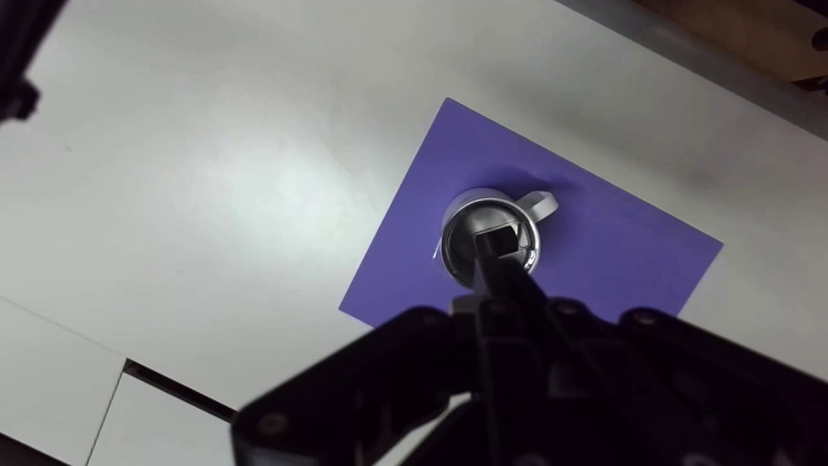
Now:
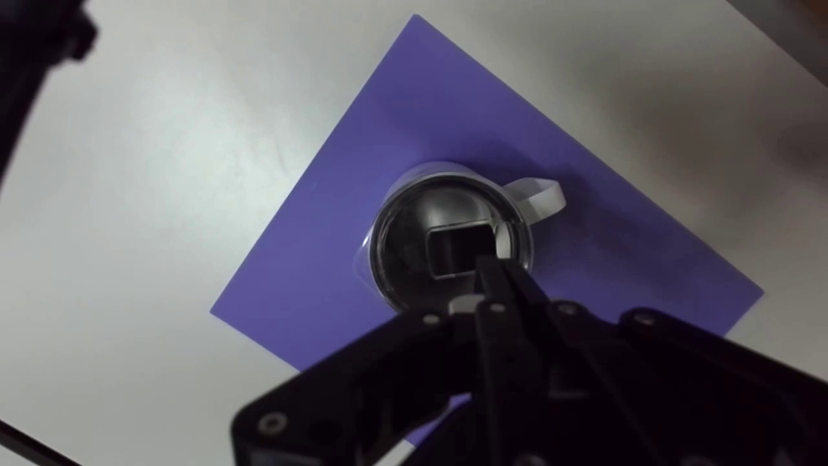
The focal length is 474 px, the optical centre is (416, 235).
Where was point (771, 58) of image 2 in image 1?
[695, 84]
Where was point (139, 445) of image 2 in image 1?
hidden
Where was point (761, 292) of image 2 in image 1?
[721, 245]
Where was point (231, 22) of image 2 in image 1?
[332, 122]
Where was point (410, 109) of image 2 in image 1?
[452, 157]
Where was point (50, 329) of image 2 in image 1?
[237, 334]
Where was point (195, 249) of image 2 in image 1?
[324, 269]
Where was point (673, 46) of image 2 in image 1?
[624, 88]
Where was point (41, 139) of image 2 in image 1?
[222, 212]
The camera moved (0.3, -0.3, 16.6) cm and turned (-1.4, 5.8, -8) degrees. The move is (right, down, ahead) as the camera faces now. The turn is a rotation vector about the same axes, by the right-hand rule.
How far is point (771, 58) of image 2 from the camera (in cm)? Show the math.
In image 1: (695, 84)
Lens distortion: small
Without the rotation = (695, 84) rotated by (1.4, -5.8, 8) degrees = (653, 115)
Shift in x = 653 - 771 = -118 px
Pixels from centre = 653 - 416 = 237 px
Depth = (focal length × move right - pixels from centre × move ahead) / shift = (474 × 0.3 - 237 × 16.6) / (-118) = (142.2 - 3934.2) / (-118) = -3792 / (-118) = 32.1 cm
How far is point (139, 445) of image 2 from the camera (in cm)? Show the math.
In image 1: hidden, so can't triangulate
Depth by eye ≈ 38.3 cm
